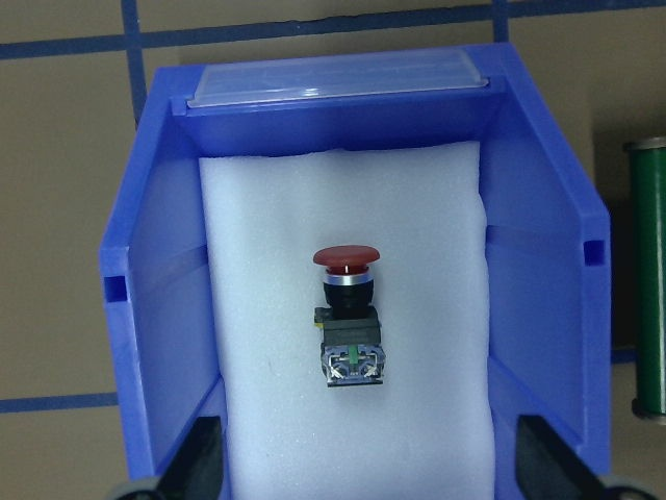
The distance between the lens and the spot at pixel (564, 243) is 0.204m.
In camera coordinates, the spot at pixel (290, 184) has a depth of 0.297m.
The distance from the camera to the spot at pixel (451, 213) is 0.300m.
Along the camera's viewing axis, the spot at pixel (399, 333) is 0.309m out.
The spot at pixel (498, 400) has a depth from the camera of 0.296m.
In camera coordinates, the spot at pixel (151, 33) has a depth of 0.308m.
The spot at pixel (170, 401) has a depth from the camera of 0.231m.
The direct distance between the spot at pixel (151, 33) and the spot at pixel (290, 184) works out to 0.134m.
